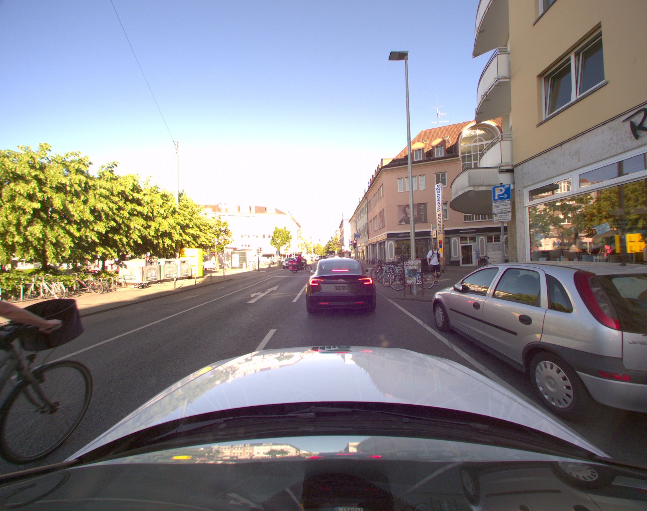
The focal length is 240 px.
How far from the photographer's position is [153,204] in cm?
1613

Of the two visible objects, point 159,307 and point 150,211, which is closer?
point 159,307

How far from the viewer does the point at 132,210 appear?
568 inches

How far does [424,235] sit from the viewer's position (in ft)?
84.8

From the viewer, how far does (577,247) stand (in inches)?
259

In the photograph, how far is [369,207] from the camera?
38985 mm

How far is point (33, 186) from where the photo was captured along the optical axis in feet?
32.3

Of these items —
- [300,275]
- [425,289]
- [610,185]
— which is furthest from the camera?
[300,275]

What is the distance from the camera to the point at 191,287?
14006mm

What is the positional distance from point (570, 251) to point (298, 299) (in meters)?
8.29

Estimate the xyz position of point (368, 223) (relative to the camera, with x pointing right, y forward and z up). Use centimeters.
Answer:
(654, 3947, 484)

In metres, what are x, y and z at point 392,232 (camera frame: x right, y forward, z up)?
(7.16, 27.09, 2.39)

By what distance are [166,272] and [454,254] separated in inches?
997

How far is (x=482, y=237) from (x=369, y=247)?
17.3 m

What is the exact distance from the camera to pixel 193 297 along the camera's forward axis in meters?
10.3

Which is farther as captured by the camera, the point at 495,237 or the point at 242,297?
the point at 495,237

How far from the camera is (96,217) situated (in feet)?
42.1

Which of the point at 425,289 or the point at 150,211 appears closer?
the point at 425,289

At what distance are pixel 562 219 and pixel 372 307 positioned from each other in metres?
7.49

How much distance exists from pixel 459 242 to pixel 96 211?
28.3 meters

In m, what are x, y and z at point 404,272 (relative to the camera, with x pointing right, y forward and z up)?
(2.72, 8.57, -0.66)

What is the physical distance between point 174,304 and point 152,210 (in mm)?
10395

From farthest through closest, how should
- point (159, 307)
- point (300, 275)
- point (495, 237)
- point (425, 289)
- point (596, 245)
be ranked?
1. point (495, 237)
2. point (300, 275)
3. point (425, 289)
4. point (159, 307)
5. point (596, 245)
